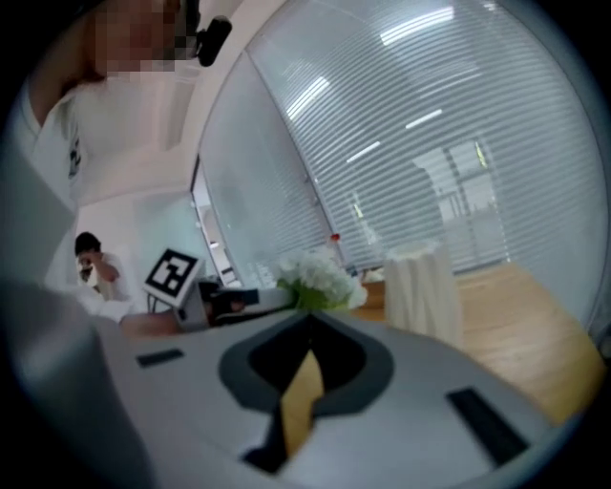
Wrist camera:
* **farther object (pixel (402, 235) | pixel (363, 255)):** Pixel (363, 255)
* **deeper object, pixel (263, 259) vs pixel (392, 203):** Pixel (263, 259)
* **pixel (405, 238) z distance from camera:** 402 mm
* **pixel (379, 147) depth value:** 368 mm
